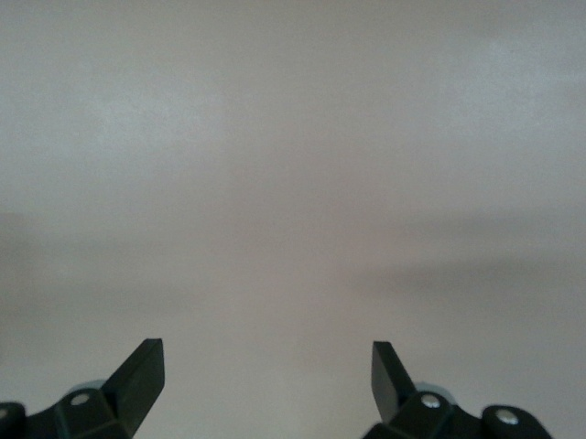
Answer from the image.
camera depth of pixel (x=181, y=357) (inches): 22.1
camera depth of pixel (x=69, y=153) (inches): 20.1
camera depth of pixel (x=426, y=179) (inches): 19.5
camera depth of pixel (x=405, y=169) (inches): 19.4
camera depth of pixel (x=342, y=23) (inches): 18.3
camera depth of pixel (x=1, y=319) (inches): 22.1
